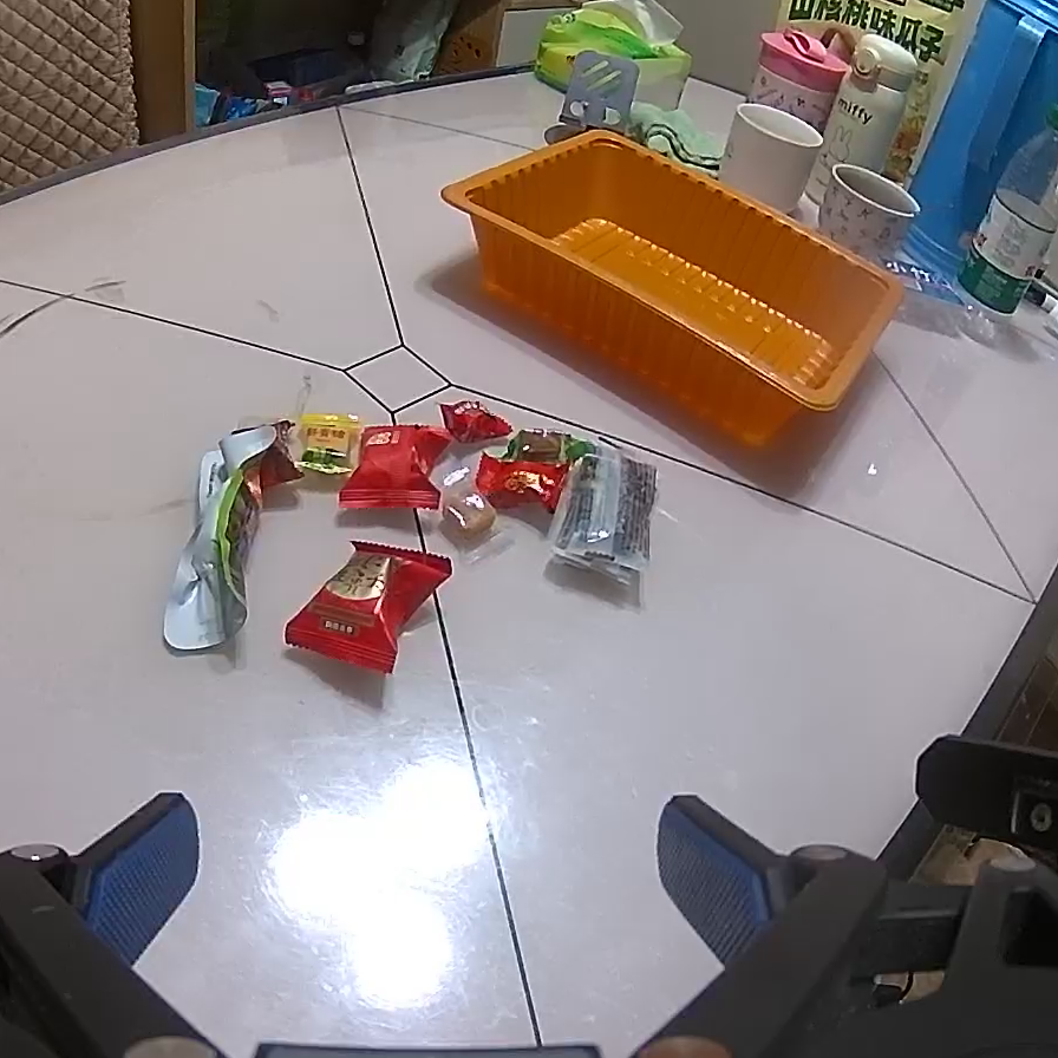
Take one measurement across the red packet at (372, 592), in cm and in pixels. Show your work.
Physical size ≈ 5.7 cm
Opposite edges: (333, 659), (398, 548)
Size in pixels = √((398 − 333)² + (659 − 548)²) = 129 px
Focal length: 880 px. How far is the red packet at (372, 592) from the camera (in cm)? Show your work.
Distance from the camera = focal length × physical size / size in pixels = 880 × 5.7 / 129 = 38.9 cm
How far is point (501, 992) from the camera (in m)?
0.31
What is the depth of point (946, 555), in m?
0.48
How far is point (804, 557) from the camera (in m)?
0.46
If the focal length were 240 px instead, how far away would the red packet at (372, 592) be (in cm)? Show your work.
Distance from the camera = focal length × physical size / size in pixels = 240 × 5.7 / 129 = 10.6 cm
